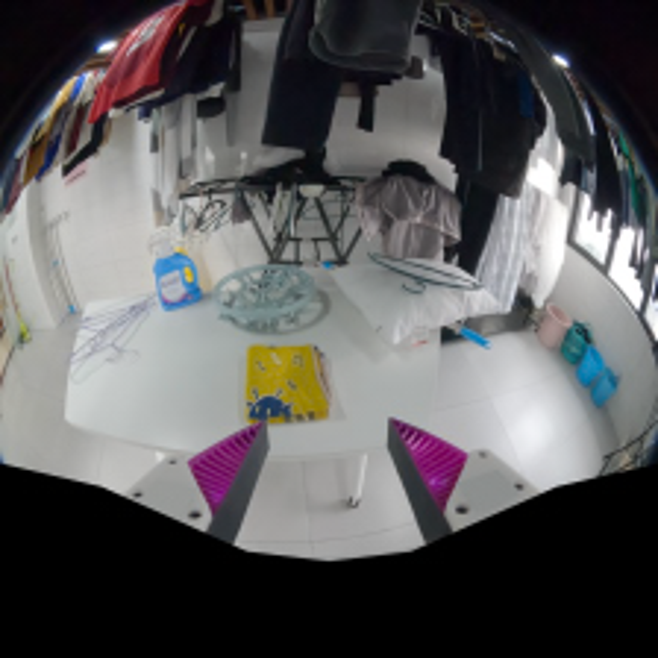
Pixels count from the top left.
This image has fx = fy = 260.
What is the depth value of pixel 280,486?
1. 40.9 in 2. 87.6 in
1.
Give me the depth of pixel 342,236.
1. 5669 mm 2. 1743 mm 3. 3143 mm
2.
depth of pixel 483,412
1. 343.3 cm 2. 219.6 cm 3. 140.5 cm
3.
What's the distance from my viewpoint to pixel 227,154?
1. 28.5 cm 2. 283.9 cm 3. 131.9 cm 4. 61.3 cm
3.
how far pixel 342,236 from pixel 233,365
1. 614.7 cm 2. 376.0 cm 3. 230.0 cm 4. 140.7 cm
4.
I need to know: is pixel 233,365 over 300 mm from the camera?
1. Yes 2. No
1.
